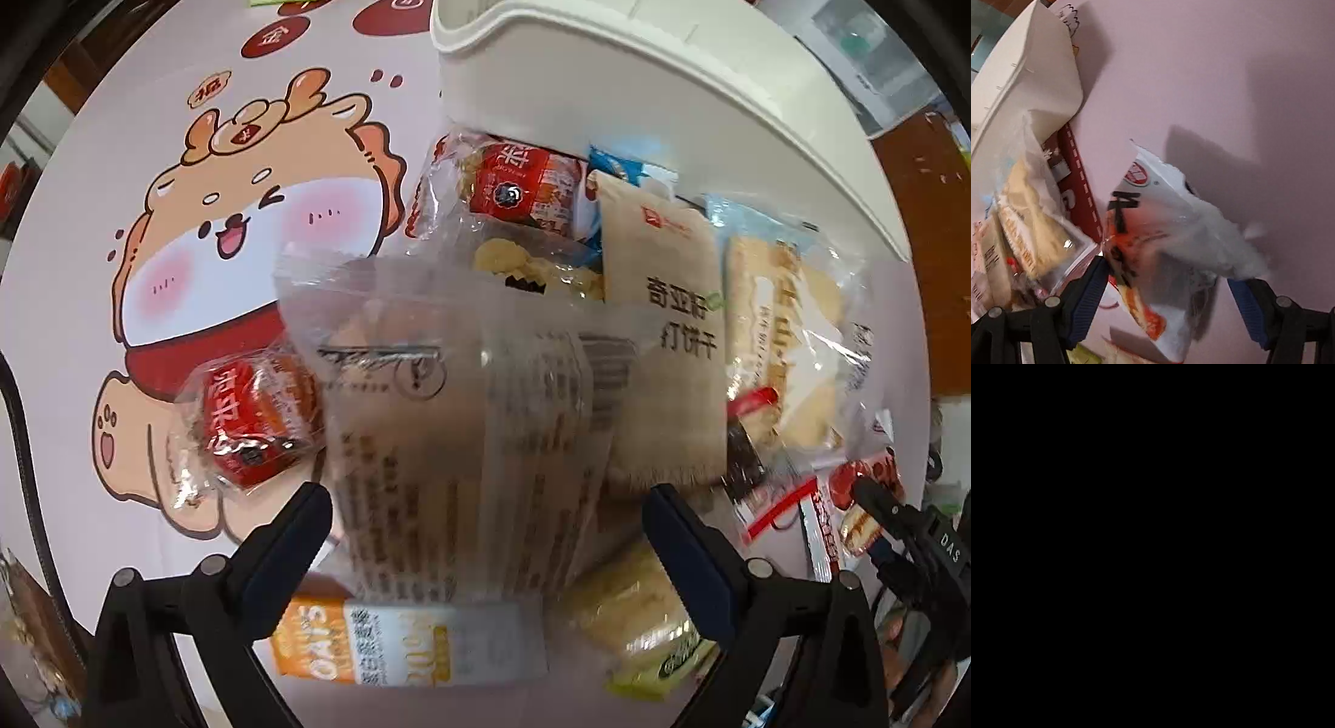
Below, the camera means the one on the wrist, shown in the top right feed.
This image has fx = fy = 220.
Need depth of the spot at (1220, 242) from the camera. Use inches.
about 3.2 in
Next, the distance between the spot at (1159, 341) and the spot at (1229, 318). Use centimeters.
about 5.0 cm
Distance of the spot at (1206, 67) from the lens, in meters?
about 0.146 m
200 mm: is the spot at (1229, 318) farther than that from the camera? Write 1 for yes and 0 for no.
0
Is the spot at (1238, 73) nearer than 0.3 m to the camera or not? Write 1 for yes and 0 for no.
1
